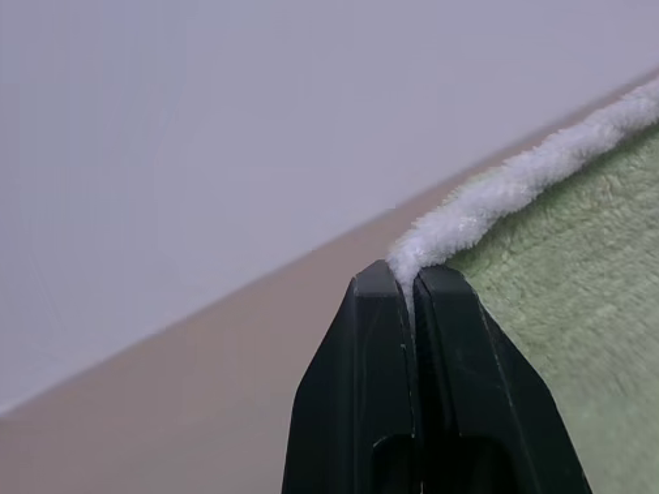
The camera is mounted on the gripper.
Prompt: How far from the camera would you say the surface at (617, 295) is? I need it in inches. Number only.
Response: 4.2

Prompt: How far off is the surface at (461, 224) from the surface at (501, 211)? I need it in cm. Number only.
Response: 0.8

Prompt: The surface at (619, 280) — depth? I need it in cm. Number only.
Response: 10.7

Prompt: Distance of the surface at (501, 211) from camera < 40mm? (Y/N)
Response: N.

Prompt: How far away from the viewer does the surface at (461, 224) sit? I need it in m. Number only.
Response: 0.091

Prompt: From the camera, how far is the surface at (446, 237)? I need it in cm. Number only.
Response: 9.2

